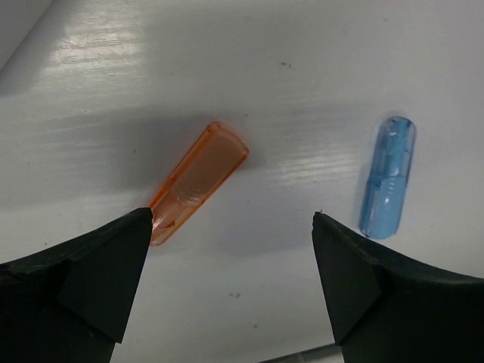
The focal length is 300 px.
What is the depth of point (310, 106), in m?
0.172
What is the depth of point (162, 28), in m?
0.141
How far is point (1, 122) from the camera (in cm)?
14.2
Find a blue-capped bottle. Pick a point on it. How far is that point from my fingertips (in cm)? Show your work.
Where the fingertips would meet: at (229, 217), depth ~ 14.9 cm
Blue-capped bottle: at (387, 183), depth ~ 19.2 cm
Forward = object depth - fingertip depth = 19.2 - 14.9 = 4.3 cm
Right of the fingertips ~ 10.1 cm
Down from the fingertips ~ -1.7 cm
Total distance = sqrt(forward**2 + right**2 + down**2) = sqrt(4.3**2 + 10.1**2 + (-1.7)**2) = 11.1 cm
